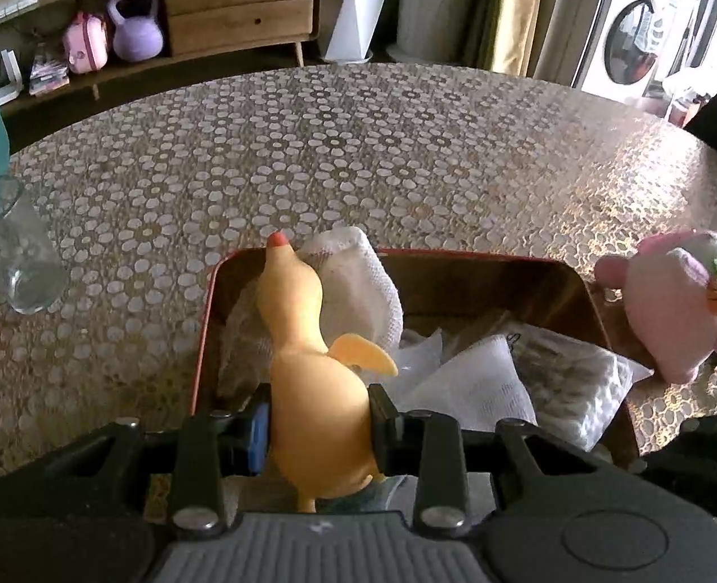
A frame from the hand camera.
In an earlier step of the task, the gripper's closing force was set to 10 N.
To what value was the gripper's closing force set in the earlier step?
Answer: 10 N
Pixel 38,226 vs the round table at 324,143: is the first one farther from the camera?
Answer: no
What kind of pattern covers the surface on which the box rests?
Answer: The surface is covered with a repeating floral pattern.
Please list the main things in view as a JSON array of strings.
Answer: ["yellow rubber bird-shaped toy", "red-rimmed box", "white cloth items", "clear plastic packet", "pink plush toy", "clear glass", "patterned table", "purple kettlebell", "wooden cabinet", "washing machine", "black gripper"]
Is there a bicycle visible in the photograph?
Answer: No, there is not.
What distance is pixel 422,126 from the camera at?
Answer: The estimated depth of pixel 422,126 from the camera is 15.1 in.
